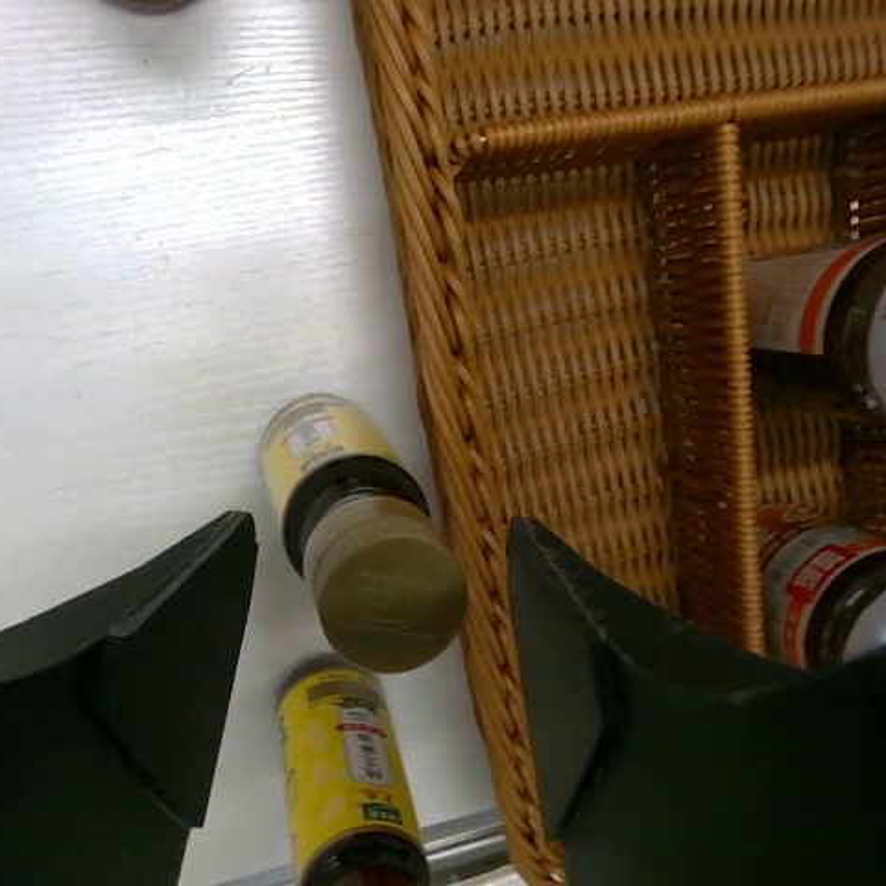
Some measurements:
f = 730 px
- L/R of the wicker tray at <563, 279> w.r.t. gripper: Right
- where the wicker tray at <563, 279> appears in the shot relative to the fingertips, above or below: Above
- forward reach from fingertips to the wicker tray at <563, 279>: 5.7 inches
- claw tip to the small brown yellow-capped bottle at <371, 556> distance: 0.7 inches
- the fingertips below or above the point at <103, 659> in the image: Above
